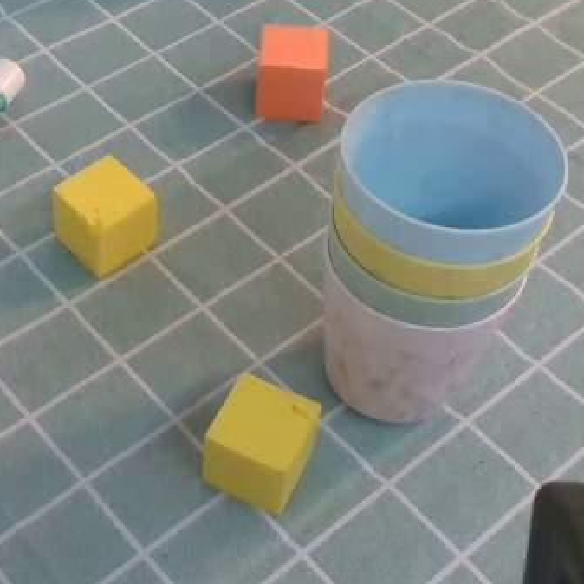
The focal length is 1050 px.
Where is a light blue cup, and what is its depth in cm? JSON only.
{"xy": [454, 172], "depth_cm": 39.2}
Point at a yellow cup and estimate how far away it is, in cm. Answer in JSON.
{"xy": [401, 271], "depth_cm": 35.9}
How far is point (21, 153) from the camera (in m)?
0.551
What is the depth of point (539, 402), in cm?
46.1
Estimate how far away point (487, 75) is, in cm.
60.2
